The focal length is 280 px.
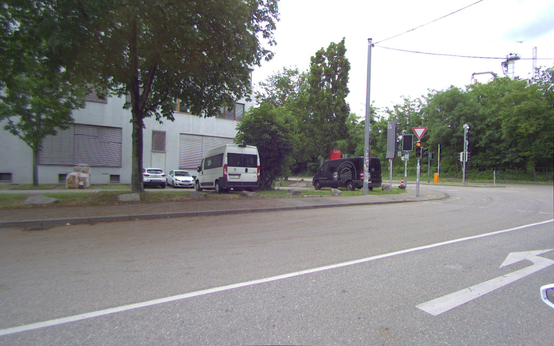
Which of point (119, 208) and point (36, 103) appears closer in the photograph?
point (119, 208)

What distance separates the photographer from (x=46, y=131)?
19.4 metres

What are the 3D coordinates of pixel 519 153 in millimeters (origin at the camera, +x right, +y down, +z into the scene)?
(29865, -2586, 35283)

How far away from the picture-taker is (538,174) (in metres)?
32.0

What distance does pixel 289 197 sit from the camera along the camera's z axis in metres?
13.3

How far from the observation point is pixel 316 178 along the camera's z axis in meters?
22.7

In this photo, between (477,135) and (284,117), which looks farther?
(477,135)

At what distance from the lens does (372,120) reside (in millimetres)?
58344

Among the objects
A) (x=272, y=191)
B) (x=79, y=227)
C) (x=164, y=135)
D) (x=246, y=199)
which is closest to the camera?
(x=79, y=227)

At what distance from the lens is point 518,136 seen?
32318 mm

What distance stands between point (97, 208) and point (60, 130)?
63.4 feet

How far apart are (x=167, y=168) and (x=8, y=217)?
2094 centimetres

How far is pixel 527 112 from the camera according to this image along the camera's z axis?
3276 centimetres

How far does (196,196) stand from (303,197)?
4897mm

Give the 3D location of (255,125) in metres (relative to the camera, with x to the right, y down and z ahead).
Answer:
(-1.51, -2.97, 17.83)

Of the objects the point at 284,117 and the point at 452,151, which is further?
the point at 452,151

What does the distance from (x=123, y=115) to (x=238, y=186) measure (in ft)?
56.5

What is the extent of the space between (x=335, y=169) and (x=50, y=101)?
19.8 metres

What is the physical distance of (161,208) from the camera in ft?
30.9

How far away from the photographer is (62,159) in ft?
76.9

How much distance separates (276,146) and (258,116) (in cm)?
227

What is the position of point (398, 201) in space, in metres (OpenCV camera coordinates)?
(6.02, 1.27, 14.28)

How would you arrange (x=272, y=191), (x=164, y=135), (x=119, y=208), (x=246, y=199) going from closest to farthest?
(x=119, y=208)
(x=246, y=199)
(x=272, y=191)
(x=164, y=135)
